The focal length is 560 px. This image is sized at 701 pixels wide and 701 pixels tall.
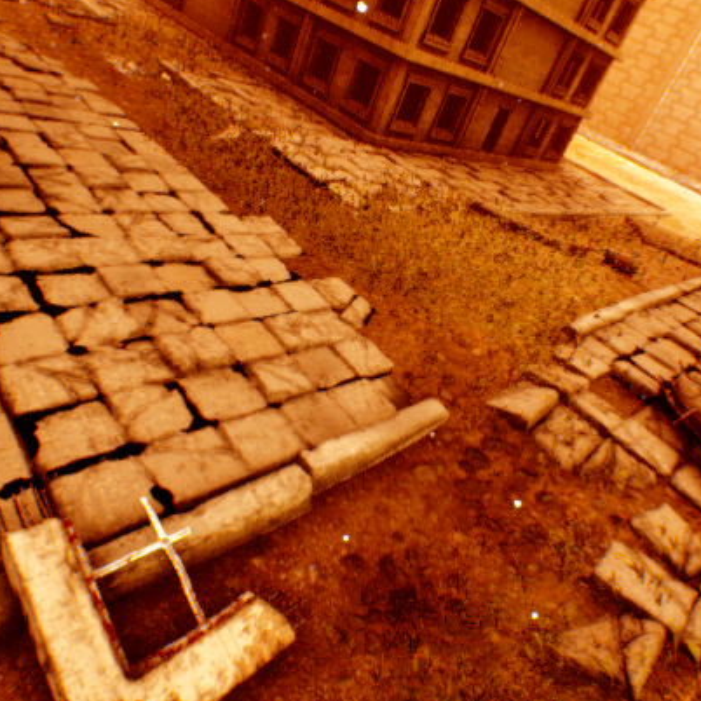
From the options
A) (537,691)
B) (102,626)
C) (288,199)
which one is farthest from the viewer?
(288,199)

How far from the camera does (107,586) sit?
4712mm

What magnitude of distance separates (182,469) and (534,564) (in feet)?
12.6

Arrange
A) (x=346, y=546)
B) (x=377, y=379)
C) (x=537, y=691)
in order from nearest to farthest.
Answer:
(x=537, y=691), (x=346, y=546), (x=377, y=379)

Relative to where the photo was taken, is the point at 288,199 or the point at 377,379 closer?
the point at 377,379

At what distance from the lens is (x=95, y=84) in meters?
14.7

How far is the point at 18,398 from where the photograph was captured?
5.96 meters

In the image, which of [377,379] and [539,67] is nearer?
[377,379]

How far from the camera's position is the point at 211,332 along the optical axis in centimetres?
780

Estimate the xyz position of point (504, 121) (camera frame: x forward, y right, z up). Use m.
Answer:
(23.75, 7.00, 10.42)

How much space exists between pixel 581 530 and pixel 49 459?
5685 mm

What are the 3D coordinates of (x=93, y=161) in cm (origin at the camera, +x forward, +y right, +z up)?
(1089, -504, 378)

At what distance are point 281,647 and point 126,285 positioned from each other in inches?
205

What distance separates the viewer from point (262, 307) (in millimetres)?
8872

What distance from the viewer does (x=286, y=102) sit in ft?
66.8

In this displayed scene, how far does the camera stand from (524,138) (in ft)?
82.7

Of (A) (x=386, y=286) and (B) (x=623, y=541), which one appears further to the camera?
(A) (x=386, y=286)

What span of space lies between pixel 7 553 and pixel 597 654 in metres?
4.79

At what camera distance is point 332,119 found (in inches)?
780

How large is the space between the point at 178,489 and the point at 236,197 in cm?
794

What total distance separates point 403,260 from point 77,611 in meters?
8.21

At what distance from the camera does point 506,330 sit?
970 cm

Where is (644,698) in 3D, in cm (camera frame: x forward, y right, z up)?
(488, 244, -283)
